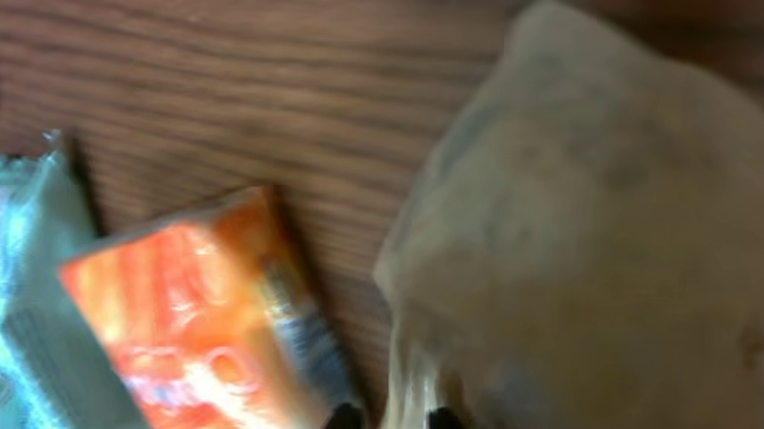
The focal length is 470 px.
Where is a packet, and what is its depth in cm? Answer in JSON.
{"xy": [188, 289], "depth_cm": 9.5}
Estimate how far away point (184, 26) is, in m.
0.100
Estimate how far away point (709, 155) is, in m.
0.070
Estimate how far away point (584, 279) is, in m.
0.083
